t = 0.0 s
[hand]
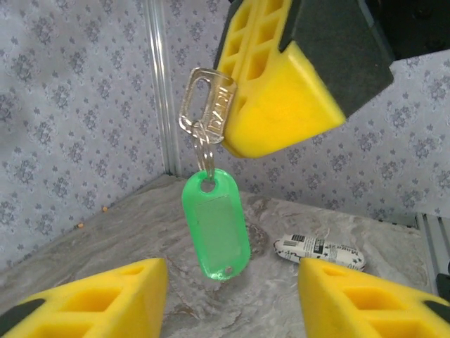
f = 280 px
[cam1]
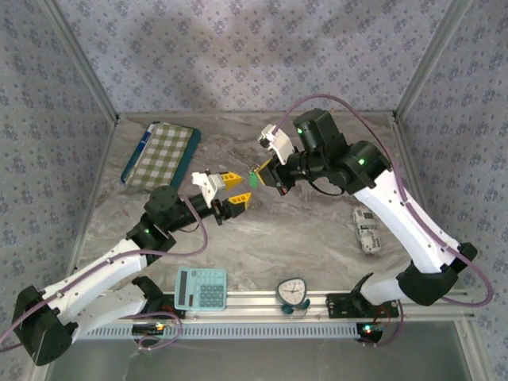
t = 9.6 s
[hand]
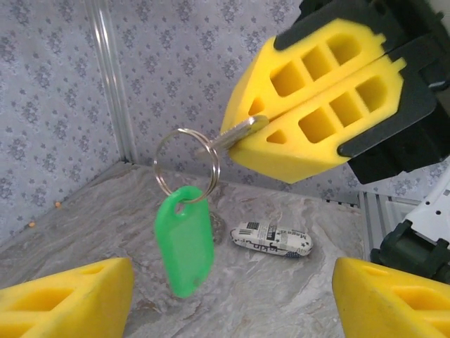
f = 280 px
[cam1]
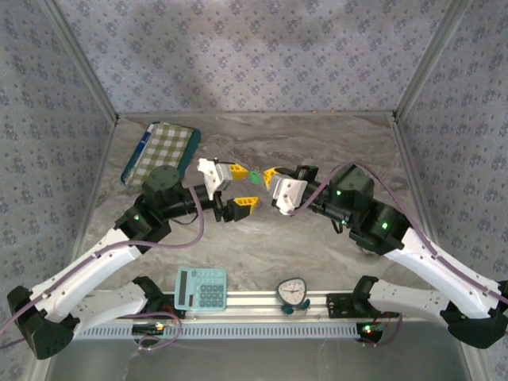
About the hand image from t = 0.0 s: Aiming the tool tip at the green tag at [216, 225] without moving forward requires 0.006 meters left and 0.011 meters up.
